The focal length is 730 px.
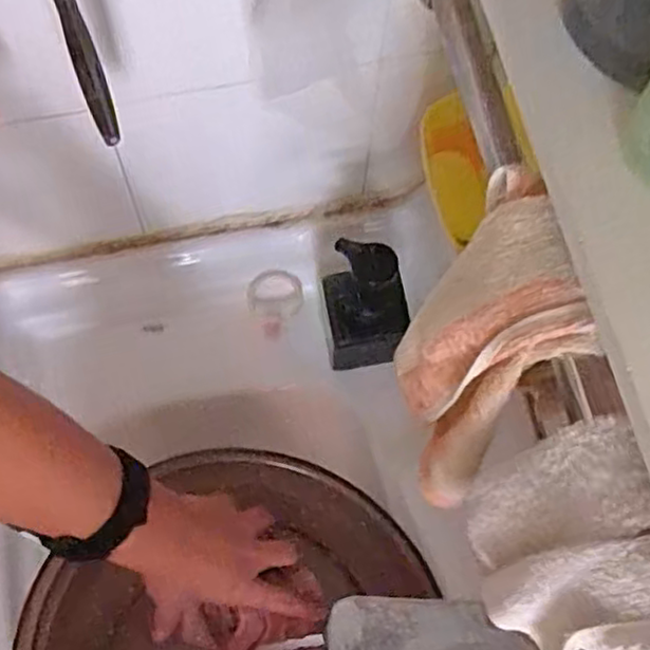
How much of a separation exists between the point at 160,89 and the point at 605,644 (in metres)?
0.446

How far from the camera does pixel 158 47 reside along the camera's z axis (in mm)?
508

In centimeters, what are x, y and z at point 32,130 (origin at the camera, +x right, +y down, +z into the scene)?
(-21.0, -13.6, 53.9)

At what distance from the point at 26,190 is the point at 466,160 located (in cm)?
34.2

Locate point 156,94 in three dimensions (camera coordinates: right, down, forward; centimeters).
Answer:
(-12.0, -15.9, 54.1)

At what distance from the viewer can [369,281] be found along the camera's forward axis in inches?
22.55

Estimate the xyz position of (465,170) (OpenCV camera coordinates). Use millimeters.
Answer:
(101, -109, 568)

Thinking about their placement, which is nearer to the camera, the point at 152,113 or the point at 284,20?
the point at 284,20

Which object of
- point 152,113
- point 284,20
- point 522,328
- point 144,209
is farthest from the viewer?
point 144,209

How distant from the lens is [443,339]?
407 millimetres

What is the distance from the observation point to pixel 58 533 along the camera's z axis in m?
0.402

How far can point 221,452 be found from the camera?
1.882 feet

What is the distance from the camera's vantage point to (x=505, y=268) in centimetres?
35.8

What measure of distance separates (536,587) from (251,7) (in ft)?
1.254

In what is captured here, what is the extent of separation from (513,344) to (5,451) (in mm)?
255

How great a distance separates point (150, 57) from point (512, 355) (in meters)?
0.323

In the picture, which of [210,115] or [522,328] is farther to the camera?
[210,115]

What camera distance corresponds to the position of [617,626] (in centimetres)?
28.7

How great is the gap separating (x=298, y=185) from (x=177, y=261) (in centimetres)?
12.8

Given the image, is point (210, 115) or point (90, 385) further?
point (90, 385)

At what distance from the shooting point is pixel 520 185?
14.30 inches

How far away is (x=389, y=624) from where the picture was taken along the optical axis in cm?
37.0

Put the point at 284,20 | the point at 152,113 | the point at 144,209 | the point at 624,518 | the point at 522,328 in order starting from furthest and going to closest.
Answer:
the point at 144,209 → the point at 152,113 → the point at 284,20 → the point at 522,328 → the point at 624,518
